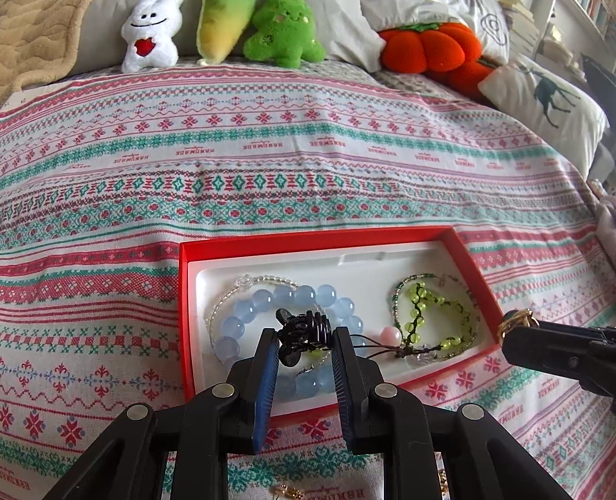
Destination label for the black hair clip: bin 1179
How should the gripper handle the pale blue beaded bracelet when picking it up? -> Grip it gently by a few beads and lift slowly so the string isn't strained.
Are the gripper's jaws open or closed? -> The jaws are partly closed, with a black item between their tips.
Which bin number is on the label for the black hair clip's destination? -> Bin 1179
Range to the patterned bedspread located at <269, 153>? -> 27.4 cm
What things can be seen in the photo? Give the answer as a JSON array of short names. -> ["red-rimmed box", "pale blue beaded bracelet", "green beaded bracelet", "black hair clip", "patterned bedspread", "plush toys", "pillows", "black gripper"]
